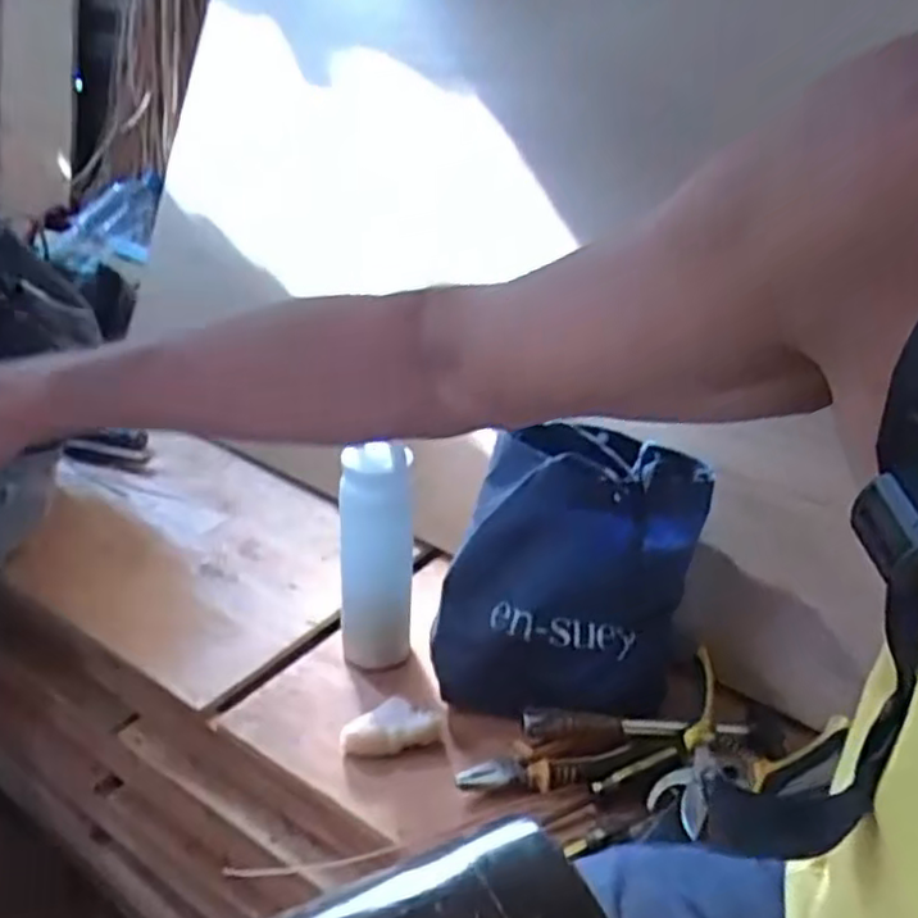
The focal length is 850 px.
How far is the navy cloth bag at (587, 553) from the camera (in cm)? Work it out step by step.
Opposite edges: (591, 426), (518, 718)
Actual span parallel to the image plane ~ 26.4 cm
Span in pixels = sqrt((591 - 518)**2 + (718 - 426)**2) = 301 px
Distance from the camera = focal length * actual span / span in pixels = 850 * 26.4 / 301 = 74.6 cm
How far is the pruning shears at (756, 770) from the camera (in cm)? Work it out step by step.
Opposite edges: (709, 655), (645, 840)
Actual span parallel to the image plane ~ 16.2 cm
Span in pixels = sqrt((709 - 645)**2 + (840 - 655)**2) = 196 px
Distance from the camera = focal length * actual span / span in pixels = 850 * 16.2 / 196 = 70.3 cm
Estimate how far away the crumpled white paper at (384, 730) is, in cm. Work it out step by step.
Opposite edges: (340, 743), (441, 715)
Actual span parallel to the image plane ~ 9.2 cm
Span in pixels = sqrt((441 - 340)**2 + (743 - 715)**2) = 105 px
Distance from the camera = focal length * actual span / span in pixels = 850 * 9.2 / 105 = 74.5 cm
